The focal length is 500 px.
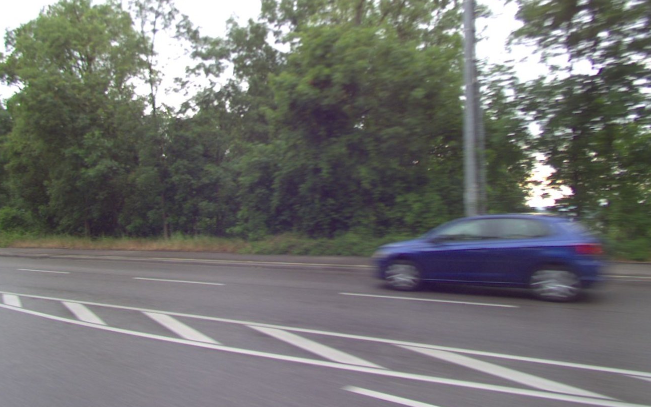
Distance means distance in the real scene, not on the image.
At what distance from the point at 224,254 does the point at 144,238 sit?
9503 millimetres

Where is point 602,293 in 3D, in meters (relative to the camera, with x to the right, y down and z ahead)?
(4.31, 1.38, 8.43)

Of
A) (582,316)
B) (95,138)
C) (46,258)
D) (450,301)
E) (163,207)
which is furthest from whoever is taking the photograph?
(163,207)

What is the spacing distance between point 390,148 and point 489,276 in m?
8.37

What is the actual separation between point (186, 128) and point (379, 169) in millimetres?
10485

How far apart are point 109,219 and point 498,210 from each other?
76.7 feet

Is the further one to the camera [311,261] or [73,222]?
[73,222]

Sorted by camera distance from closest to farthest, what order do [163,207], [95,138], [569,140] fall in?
1. [569,140]
2. [95,138]
3. [163,207]

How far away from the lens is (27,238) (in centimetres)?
3189

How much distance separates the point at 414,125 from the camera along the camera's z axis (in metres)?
16.4

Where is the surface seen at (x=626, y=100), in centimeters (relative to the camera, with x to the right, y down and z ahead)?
(718, -241, 1304)

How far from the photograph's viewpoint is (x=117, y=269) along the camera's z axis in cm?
1572

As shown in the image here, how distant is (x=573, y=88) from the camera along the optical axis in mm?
13834

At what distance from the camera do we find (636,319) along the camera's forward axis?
794cm

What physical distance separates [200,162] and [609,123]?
1587 cm

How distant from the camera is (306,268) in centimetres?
1381

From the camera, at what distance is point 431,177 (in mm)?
17236

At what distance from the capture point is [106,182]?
25042 mm

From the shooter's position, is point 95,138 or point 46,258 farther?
point 95,138

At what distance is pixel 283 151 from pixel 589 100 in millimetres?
10012

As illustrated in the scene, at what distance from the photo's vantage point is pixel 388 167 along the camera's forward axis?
1719 centimetres

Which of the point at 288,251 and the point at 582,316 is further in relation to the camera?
the point at 288,251

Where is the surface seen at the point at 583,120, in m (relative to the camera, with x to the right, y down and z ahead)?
(6.56, -2.07, 13.80)
